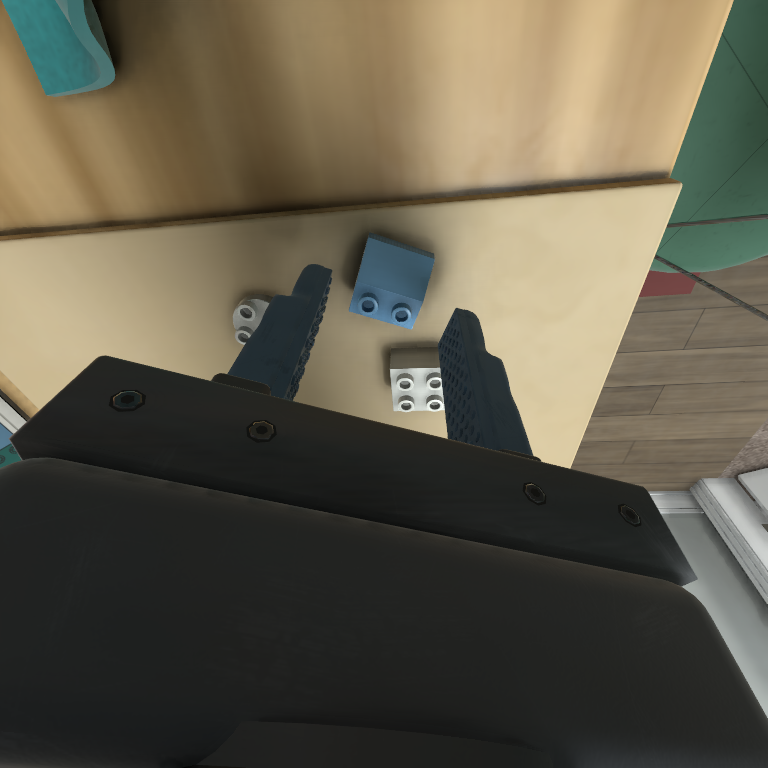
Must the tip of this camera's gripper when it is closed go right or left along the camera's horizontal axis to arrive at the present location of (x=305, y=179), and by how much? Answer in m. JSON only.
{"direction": "left", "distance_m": 0.037}

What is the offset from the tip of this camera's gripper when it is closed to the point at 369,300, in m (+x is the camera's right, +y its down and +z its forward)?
(-0.008, -0.006, 0.011)

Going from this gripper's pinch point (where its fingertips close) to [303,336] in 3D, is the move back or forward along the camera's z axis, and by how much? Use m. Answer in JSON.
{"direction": "back", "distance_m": 0.047}

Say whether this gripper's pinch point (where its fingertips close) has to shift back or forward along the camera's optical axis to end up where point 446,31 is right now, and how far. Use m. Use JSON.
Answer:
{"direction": "back", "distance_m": 0.022}

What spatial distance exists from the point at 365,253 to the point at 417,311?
0.035 m

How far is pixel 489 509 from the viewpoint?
0.061m

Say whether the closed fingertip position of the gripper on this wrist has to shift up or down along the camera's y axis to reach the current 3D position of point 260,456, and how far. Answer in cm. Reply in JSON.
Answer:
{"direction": "down", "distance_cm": 4.2}

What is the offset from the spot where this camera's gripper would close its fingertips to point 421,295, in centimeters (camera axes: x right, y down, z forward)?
(1.5, -0.9, 1.5)

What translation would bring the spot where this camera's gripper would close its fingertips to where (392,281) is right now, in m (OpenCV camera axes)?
(0.002, -0.015, 0.012)

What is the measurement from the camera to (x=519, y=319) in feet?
0.622

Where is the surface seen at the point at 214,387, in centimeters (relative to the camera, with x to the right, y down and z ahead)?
(-3.0, 0.1, 6.3)

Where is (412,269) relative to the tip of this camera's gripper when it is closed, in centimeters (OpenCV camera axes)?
(1.1, -2.1, 1.3)

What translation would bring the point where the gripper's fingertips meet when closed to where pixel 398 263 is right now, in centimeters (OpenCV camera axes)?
(0.5, -2.3, 1.2)

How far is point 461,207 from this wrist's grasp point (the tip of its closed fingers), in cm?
5.5

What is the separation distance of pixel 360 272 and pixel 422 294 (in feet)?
0.097

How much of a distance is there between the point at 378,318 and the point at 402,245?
35mm

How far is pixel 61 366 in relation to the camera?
0.227 m

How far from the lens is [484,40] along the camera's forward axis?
0.423 feet

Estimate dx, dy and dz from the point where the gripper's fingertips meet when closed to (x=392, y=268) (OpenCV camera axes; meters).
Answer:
(0.002, -0.021, 0.012)

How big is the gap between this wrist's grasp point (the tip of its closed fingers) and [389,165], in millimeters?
64
